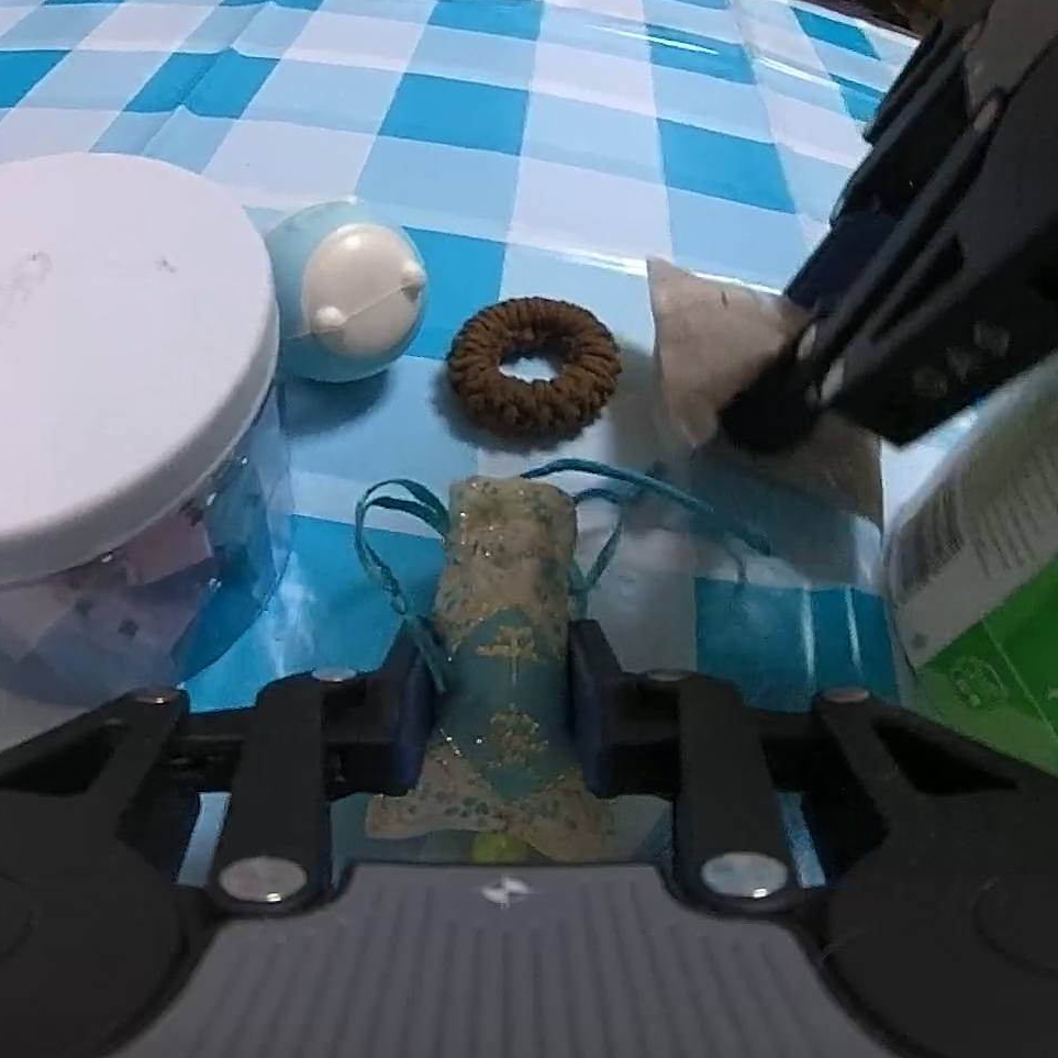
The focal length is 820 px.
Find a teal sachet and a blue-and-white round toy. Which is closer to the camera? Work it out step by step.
Teal sachet: at (509, 586), depth ≈ 14.0 cm
Blue-and-white round toy: at (355, 305), depth ≈ 18.3 cm
Depths: 14.0 < 18.3
Answer: teal sachet
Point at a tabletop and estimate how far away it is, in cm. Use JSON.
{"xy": [591, 102], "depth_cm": 32.9}
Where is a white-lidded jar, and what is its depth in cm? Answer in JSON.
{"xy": [36, 377], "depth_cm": 11.5}
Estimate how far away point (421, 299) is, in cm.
19.7
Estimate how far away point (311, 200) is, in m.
0.259
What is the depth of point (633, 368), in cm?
23.1
